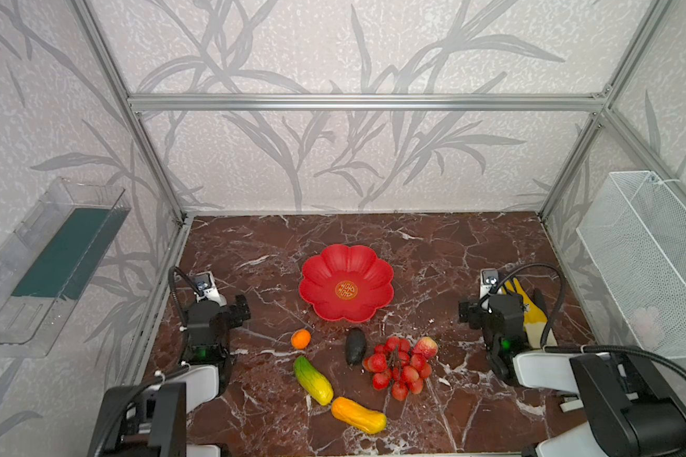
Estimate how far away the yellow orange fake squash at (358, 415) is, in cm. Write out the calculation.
True size ≈ 12.4 cm
Edges: (331, 404), (386, 426)
Apparent size = √((386 - 331)² + (426 - 404)²) = 59 px
Focal length ≈ 380 px
Distance from the camera = focal length · true size / apparent size = 380 · 12.4 / 59 = 79.9 cm
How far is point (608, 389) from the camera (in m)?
0.476
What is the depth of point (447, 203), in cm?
126.2
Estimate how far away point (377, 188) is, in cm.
121.7
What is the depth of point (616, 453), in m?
0.461
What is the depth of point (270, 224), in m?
1.222
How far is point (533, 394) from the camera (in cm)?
87.6
